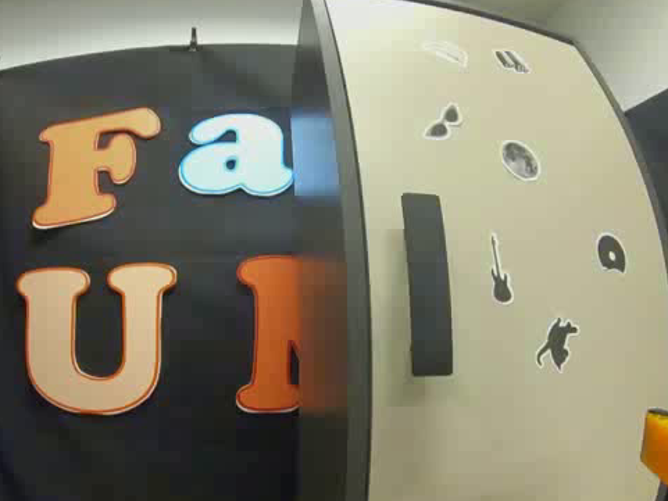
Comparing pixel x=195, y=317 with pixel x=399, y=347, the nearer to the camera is pixel x=399, y=347.
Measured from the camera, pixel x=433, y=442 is 30.3 centimetres away.
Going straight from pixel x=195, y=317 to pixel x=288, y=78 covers 69.2 centimetres.
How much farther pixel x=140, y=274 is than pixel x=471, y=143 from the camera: 36.4 centimetres.
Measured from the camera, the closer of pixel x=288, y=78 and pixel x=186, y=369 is pixel x=186, y=369.
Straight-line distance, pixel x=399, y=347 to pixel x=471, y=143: 21.6 centimetres.
